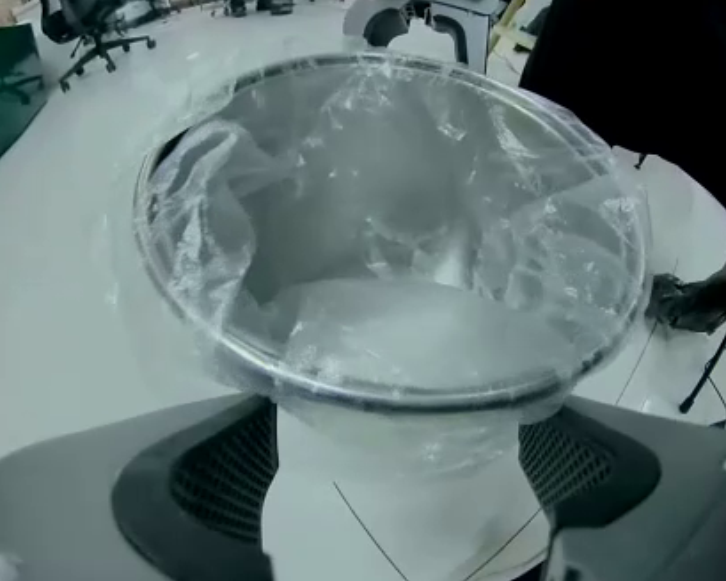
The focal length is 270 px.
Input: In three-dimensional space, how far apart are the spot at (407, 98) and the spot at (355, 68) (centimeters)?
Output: ~4.8 centimeters
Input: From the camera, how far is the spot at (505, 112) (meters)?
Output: ~0.165 meters
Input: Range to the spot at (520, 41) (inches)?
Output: ~20.4 inches
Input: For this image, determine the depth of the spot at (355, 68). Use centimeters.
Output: ~16.9 centimeters
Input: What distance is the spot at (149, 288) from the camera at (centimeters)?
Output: ~39.3 centimeters
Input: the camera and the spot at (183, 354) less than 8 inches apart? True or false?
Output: false
